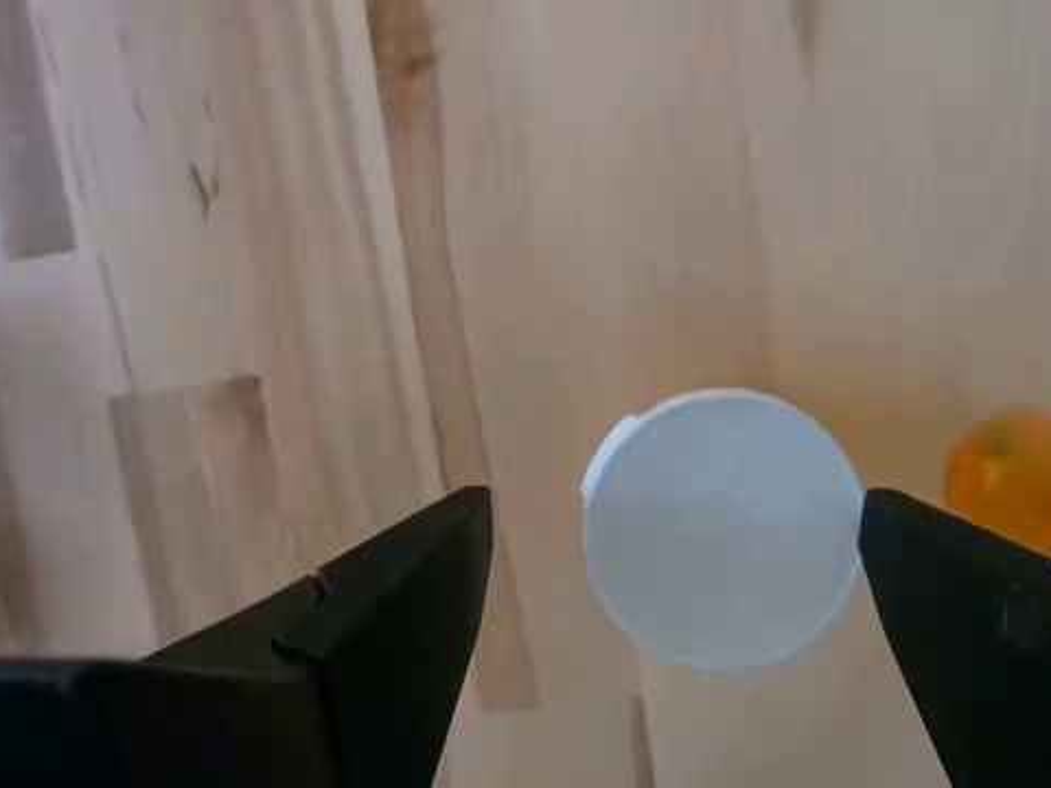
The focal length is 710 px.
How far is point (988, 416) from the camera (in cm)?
18.0
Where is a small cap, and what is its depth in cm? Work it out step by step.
Pixel: (721, 484)
Edge pixels: (722, 390), (722, 666)
Apparent size = 666 - 390 = 276 px
Actual size ≈ 4.4 cm
Depth = focal length * actual size / apparent size = 710 * 4.4 / 276 = 11.3 cm
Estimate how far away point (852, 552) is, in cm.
11.3
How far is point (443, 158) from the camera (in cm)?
18.0
